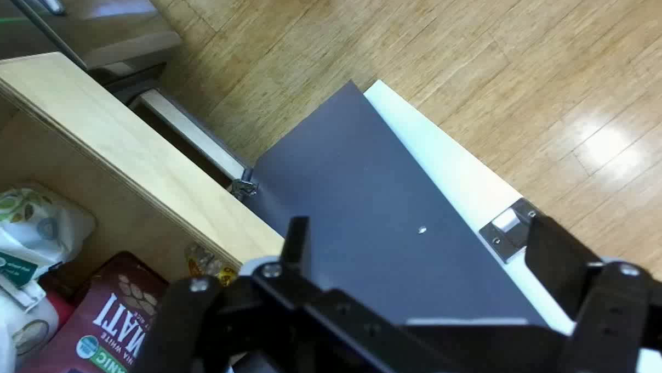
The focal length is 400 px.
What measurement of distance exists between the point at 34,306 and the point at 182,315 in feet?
1.220

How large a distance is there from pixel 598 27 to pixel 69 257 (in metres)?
1.500

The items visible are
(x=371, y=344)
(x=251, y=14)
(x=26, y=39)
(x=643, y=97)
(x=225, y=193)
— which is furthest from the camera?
(x=643, y=97)

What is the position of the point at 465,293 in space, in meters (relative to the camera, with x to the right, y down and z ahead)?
(0.102, 0.081, 0.303)

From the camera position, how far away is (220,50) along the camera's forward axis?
1198 millimetres

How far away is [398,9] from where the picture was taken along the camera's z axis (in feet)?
3.908

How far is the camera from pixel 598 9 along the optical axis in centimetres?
122.5

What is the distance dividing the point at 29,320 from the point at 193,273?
0.463 ft

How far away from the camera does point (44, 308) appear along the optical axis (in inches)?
15.04

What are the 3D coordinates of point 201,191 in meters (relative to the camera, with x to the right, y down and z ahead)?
(-0.129, 0.005, 0.405)

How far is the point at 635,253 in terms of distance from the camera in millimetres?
1636

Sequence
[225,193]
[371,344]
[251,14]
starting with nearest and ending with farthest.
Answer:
[371,344]
[225,193]
[251,14]

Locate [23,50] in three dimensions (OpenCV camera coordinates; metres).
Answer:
(-0.434, -0.192, 0.581)

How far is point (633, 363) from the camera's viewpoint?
71mm

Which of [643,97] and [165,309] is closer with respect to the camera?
[165,309]

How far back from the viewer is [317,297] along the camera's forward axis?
9.6cm

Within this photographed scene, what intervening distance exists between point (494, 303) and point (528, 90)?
124.1 cm

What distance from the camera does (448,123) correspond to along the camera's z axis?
134.7 centimetres

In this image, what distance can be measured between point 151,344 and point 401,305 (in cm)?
28.0

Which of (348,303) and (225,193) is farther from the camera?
(225,193)

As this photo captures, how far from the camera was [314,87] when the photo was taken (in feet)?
4.142

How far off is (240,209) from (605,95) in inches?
55.50

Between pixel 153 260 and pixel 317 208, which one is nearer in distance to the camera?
pixel 153 260
